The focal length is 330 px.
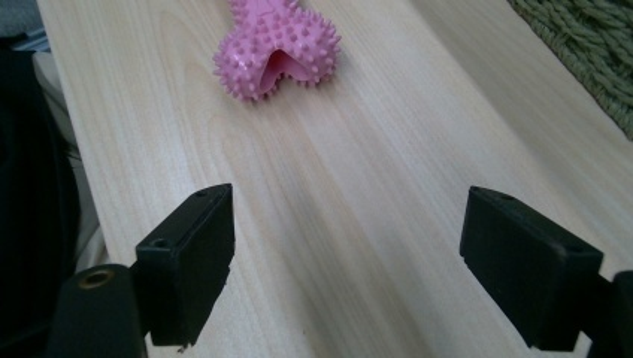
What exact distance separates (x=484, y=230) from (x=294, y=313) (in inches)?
3.29

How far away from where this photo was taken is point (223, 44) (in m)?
0.145

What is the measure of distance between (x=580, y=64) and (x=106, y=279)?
0.644 feet

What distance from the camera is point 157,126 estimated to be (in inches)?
6.56

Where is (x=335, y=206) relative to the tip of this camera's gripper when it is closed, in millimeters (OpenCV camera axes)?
(0, 6, 33)

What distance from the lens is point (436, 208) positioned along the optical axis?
0.141 m

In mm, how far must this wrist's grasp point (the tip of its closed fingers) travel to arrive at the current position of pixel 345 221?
33

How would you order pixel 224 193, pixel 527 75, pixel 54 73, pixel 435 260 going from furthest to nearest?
1. pixel 54 73
2. pixel 527 75
3. pixel 435 260
4. pixel 224 193

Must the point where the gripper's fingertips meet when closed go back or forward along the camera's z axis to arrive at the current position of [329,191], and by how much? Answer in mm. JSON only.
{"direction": "forward", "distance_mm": 35}

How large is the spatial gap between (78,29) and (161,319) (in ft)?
0.676

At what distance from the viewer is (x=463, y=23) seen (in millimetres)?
168

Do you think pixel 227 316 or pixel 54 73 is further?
pixel 54 73

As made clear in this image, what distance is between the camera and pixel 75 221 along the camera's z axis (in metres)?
0.246

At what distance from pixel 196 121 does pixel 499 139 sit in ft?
0.480

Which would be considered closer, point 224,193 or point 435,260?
point 224,193

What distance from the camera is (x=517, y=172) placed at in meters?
0.142

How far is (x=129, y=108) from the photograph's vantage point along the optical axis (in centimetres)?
17.2

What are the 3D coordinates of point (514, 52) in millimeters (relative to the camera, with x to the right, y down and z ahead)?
(99, -63, 160)

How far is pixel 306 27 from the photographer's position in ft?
0.461

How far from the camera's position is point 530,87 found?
0.154 m

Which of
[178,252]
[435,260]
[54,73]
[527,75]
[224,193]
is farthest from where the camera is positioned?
[54,73]

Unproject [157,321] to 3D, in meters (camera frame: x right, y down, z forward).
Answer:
(-0.032, 0.029, 0.066)

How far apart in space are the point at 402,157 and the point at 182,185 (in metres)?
0.104

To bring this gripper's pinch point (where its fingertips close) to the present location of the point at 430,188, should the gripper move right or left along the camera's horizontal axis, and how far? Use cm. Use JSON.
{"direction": "right", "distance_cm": 4.2}

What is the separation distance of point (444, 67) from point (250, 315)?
0.484 feet

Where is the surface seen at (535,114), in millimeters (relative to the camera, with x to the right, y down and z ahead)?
(102, -30, 150)

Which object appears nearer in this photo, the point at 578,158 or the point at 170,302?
the point at 170,302
